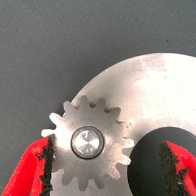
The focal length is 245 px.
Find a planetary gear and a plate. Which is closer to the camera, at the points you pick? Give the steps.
Planetary gear: at (88, 142), depth ≈ 9.5 cm
Plate: at (179, 93), depth ≈ 13.8 cm
Comparison: 9.5 < 13.8
Answer: planetary gear
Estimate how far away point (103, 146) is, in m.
0.10
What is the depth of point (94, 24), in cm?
15.0
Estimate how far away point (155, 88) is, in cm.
13.8
